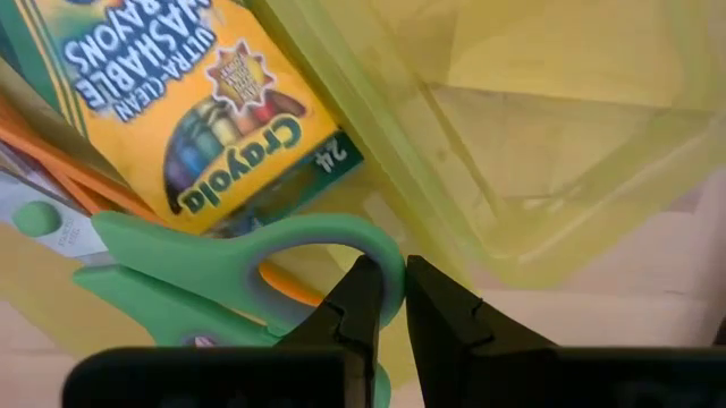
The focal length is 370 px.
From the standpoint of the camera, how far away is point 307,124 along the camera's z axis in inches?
4.68

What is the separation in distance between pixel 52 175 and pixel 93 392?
14.3cm

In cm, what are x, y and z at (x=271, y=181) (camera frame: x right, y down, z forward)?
(-3.0, -0.9, 12.5)

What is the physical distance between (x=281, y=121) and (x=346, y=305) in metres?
0.070

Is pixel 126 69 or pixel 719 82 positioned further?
pixel 719 82

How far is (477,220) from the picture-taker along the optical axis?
16.4cm

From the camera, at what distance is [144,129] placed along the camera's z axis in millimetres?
121

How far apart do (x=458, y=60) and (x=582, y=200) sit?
8.3cm

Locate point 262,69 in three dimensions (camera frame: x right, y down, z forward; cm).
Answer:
(-3.1, -4.3, 11.6)

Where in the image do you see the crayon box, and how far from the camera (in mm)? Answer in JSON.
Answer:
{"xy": [194, 108], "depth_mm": 119}

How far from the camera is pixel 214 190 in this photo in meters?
0.125

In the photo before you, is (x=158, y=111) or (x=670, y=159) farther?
(x=670, y=159)

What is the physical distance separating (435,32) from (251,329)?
0.407ft

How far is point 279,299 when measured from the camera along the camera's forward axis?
108 millimetres

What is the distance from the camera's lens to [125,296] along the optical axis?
107 mm

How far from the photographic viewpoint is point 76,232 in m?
0.150

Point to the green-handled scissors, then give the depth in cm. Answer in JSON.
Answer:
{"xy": [216, 278], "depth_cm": 10.7}

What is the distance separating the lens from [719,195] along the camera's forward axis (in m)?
0.164
